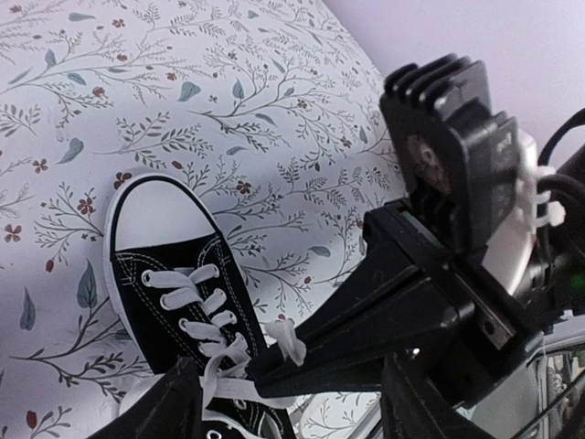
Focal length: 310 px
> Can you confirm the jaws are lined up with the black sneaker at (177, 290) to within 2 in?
no
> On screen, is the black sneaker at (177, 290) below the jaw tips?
no
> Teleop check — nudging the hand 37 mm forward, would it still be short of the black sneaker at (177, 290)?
yes
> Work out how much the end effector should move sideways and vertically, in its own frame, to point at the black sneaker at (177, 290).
left 2.5 in, then down 0.8 in
